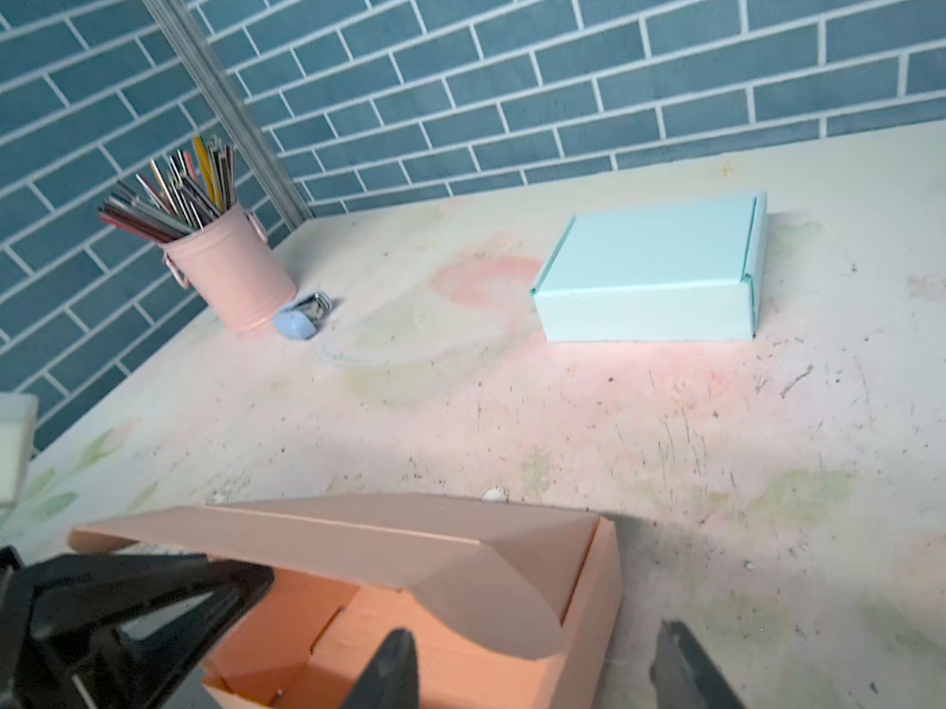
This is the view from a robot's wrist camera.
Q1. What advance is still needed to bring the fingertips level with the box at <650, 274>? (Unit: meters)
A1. 0.279 meters

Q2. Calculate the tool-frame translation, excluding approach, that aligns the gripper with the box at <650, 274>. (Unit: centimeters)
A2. right by 8.6 centimeters, then down by 3.6 centimeters

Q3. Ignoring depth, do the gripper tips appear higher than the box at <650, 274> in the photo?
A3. no

